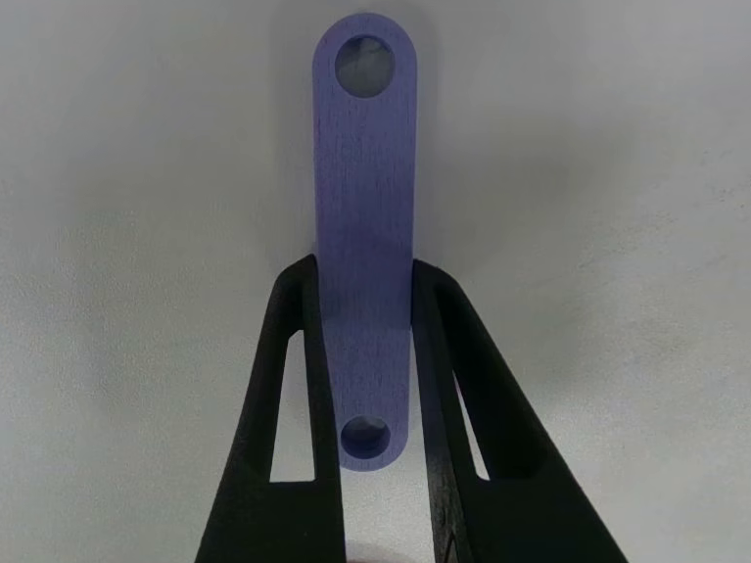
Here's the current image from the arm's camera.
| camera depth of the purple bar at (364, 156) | 4.1 in |
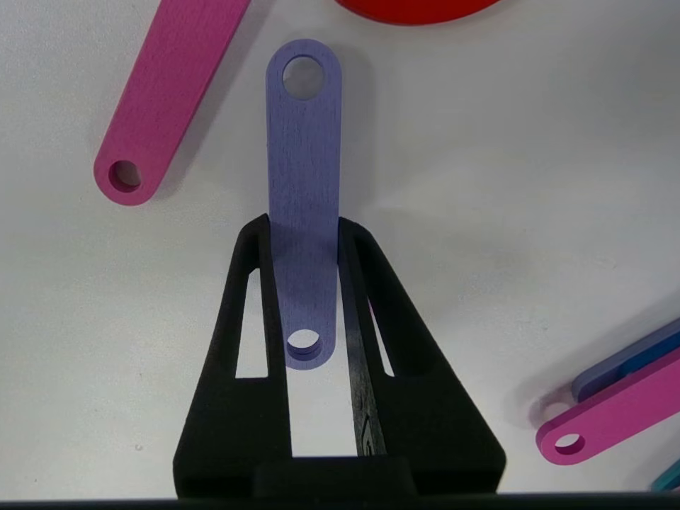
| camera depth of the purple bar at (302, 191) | 4.5 in |
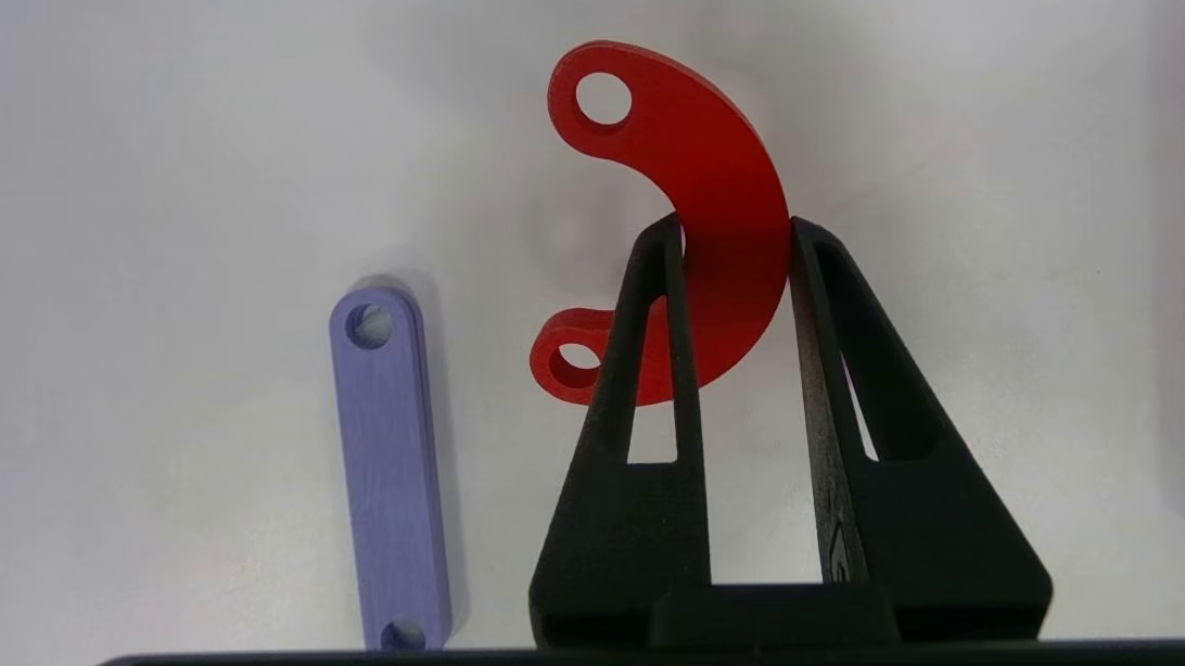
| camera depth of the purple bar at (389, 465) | 6.2 in |
